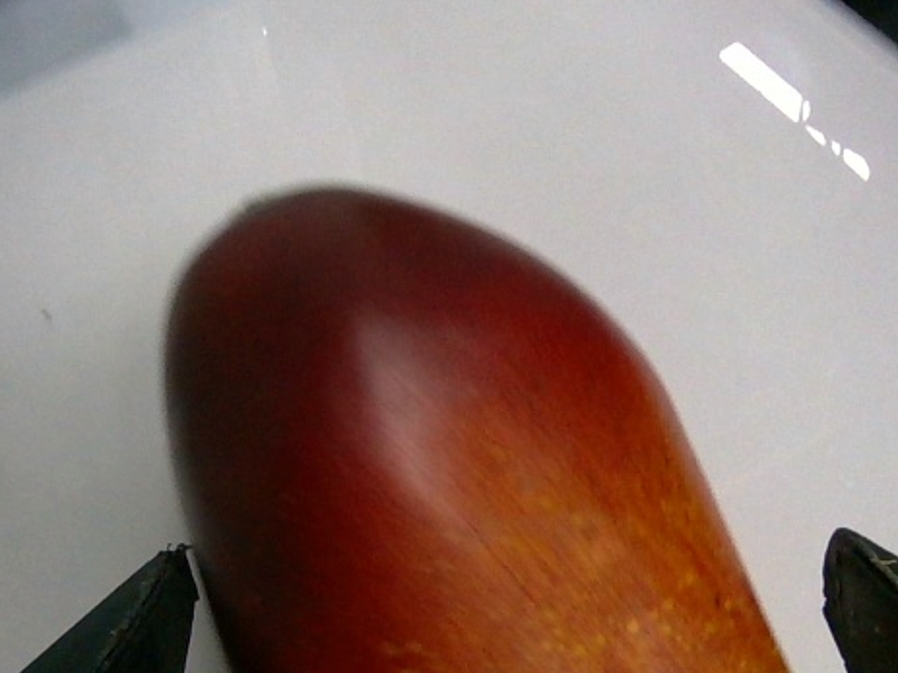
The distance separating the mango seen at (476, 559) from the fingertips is 2.9 centimetres.
